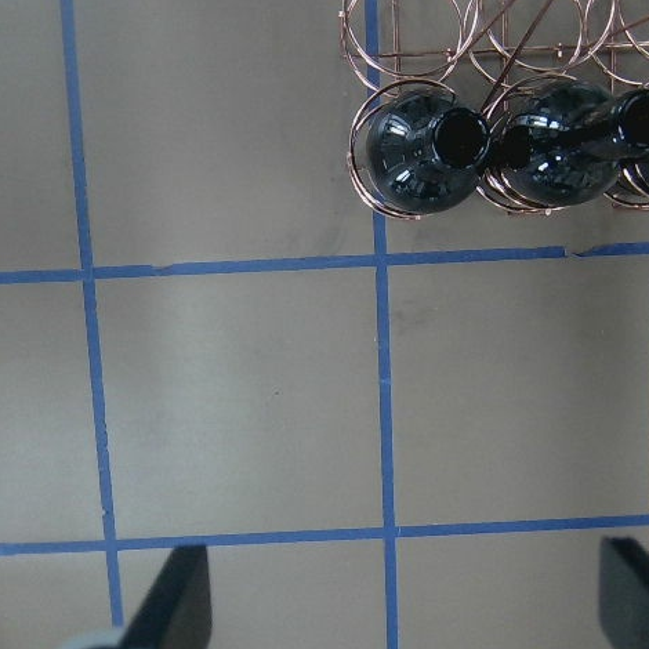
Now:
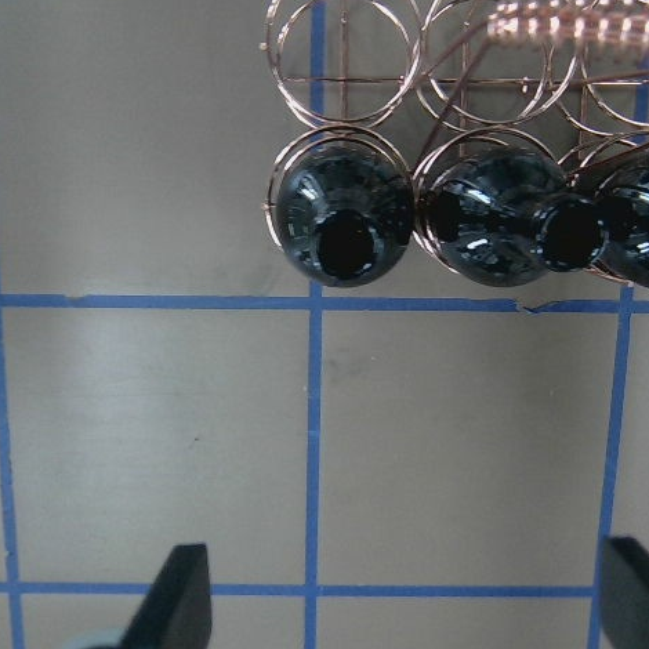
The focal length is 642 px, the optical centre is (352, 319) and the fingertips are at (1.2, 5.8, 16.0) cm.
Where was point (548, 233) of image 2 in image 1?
[626, 120]
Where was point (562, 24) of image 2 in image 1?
out of view
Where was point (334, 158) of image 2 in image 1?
[413, 97]
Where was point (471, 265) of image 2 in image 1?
[541, 186]
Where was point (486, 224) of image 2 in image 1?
[557, 143]
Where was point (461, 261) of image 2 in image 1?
[532, 184]
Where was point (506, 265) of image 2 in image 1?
[569, 184]
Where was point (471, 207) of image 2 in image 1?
[539, 134]
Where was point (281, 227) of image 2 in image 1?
[372, 166]
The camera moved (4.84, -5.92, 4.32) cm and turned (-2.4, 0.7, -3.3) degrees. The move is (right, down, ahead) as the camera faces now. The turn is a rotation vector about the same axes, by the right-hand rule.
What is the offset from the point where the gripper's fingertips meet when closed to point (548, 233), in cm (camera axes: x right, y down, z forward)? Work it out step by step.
In image 1: (626, 120)
Lens distortion: small
Without the rotation = (626, 120) rotated by (2.4, -0.7, 3.3) degrees = (632, 107)
Parallax in y = 107 - 233 = -126 px
Pixels from centre = 107 - 319 = -212 px
Depth = (focal length * move down - pixels from centre * move ahead) / parallax = (642 * (-5.92) - (-212) * 4.32) / (-126) = (-3800.64 - (-915.84)) / (-126) = -2884.8 / (-126) = 22.9 cm
Right of the camera = (x - centre x) * depth / focal length = (548 - 352) * 22.9 / 642 = 7.0 cm
Down from the camera = (y - centre y) * depth / focal length = (233 - 319) * 22.9 / 642 = -3.1 cm
From the fingertips = (right, down, depth) - fingertips = (7.0, -3.1, 22.9) - (1.2, 5.8, 16.0) = (5.8, -8.9, 6.9) cm
Between the fingers? no
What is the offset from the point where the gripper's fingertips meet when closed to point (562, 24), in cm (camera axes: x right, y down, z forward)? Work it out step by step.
In image 1: out of view, so can't triangulate
Estimated depth: about 15.8 cm
Right of the camera = (x - centre x) * depth / focal length = (562 - 352) * 15.8 / 642 = 5.2 cm
Down from the camera = (y - centre y) * depth / focal length = (24 - 319) * 15.8 / 642 = -7.3 cm
From the fingertips = (right, down, depth) - fingertips = (5.2, -7.3, 15.8) - (1.2, 5.8, 16.0) = (4.0, -13.1, -0.2) cm
Between the fingers? no
